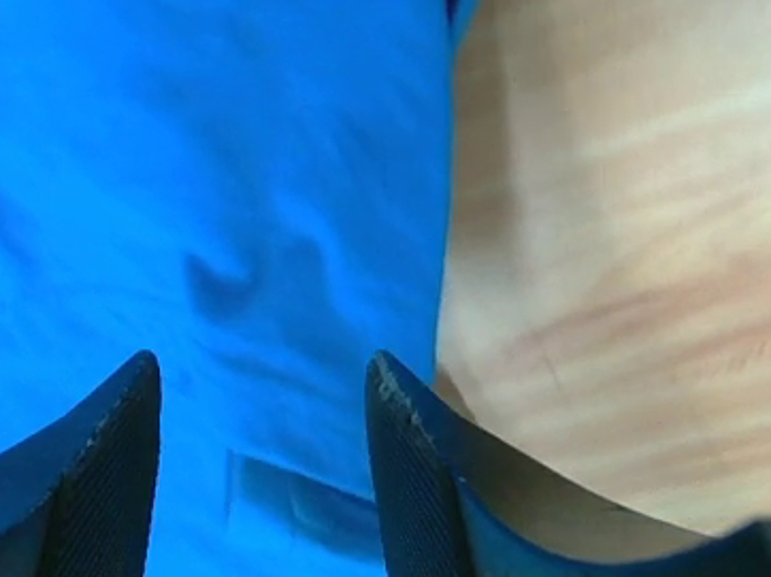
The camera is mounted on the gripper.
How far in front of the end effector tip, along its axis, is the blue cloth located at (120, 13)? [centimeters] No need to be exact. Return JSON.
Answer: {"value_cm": 8}
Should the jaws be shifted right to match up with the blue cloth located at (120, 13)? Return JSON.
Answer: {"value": false}
